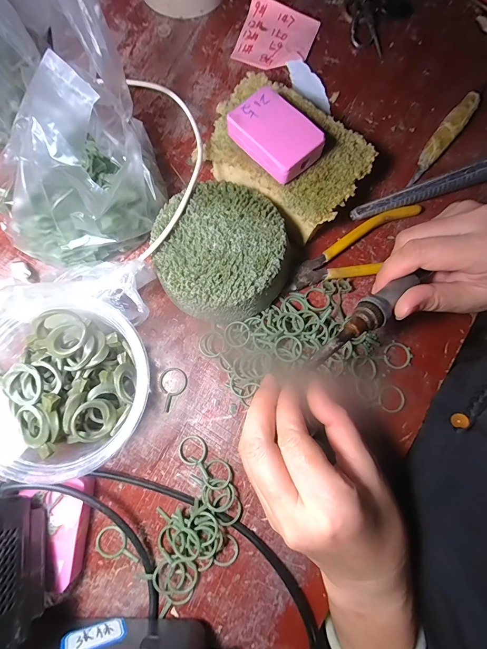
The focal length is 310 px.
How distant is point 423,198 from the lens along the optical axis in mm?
286

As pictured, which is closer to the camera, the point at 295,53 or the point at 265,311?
the point at 265,311

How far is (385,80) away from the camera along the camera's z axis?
321 mm

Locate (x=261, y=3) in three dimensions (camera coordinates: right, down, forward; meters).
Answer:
(0.018, -0.333, 0.325)

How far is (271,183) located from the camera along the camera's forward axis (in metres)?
0.248

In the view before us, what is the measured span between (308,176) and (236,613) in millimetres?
335

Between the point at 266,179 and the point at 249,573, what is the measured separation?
30.0cm

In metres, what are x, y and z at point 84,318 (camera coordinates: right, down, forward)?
(-0.110, -0.004, 0.215)

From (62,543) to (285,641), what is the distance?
0.173m

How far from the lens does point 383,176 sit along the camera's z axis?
300 mm

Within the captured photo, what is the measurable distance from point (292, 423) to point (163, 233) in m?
0.162

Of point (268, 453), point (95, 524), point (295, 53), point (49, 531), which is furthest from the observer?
point (295, 53)

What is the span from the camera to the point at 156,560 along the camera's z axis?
0.764ft

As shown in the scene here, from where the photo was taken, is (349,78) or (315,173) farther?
(349,78)

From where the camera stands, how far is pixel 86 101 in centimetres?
20.1

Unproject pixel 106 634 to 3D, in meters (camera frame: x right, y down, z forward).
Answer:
(-0.089, 0.202, 0.204)

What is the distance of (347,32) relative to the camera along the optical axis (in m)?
0.328

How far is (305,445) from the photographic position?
0.574ft

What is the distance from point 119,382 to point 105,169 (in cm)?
17.9

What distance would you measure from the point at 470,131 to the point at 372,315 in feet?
0.828

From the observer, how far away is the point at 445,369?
266mm

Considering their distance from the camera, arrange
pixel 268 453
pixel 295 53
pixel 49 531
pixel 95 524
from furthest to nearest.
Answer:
pixel 295 53, pixel 95 524, pixel 49 531, pixel 268 453
